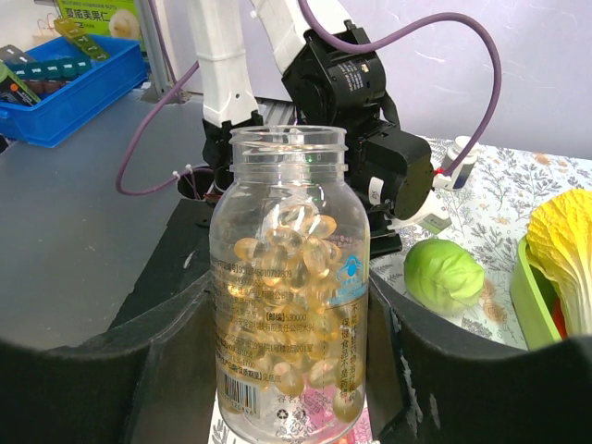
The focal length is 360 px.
Prompt: Please compare point (264, 97) and the pills at pixel (296, 268) and say which is nearer to the camera. Answer in a sentence.
Response: Comparing point (264, 97) and the pills at pixel (296, 268), the smaller distance from the camera belongs to the pills at pixel (296, 268).

Prompt: distance camera point (285, 140)
Measure in centimeters. No need to be exact. Answer in a sentence.
Response: Point (285, 140) sits 10 cm from the camera.

Prompt: Camera distance of point (156, 133) (centimeters)? No need to be exact. Answer in a sentence.
Response: Point (156, 133) appears at a camera distance of 73 cm.

Prompt: How far is point (380, 141) from the pills at pixel (296, 268) (centimeters)? No need to be exact. Answer in a sentence.
Response: Point (380, 141) and the pills at pixel (296, 268) sit about 24 cm from each other.

Prompt: Say which is nearer to the lens: point (80, 94) or point (425, 339). Answer in a sentence.
Response: Between point (80, 94) and point (425, 339), the one closer to the camera is point (425, 339).

Prompt: Am I right that point (380, 141) is closer to the camera than point (504, 228), or not? True or false?
Response: True

